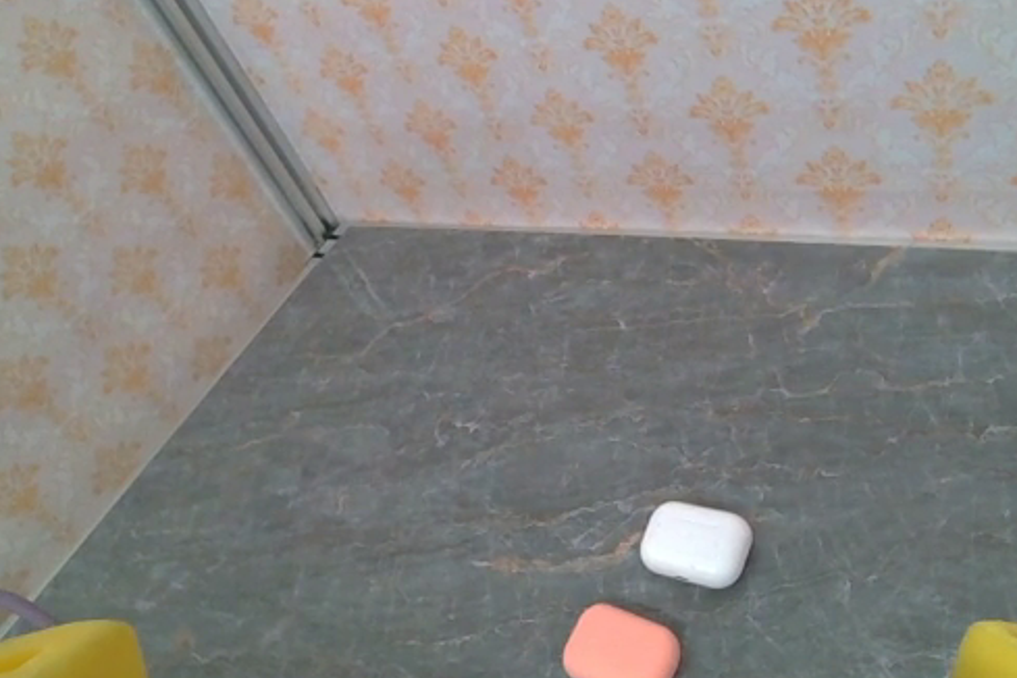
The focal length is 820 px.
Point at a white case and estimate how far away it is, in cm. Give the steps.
Pixel: (695, 545)
Edge pixels: (646, 530), (745, 557)
Size in pixels = √((745 - 646)² + (557 - 530)²) = 103 px
Actual size ≈ 5.7 cm
Distance from the camera = focal length × actual size / size in pixels = 820 × 5.7 / 103 = 45.4 cm
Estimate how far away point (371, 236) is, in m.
0.85
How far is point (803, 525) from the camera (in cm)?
45.8
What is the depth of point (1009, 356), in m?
0.49
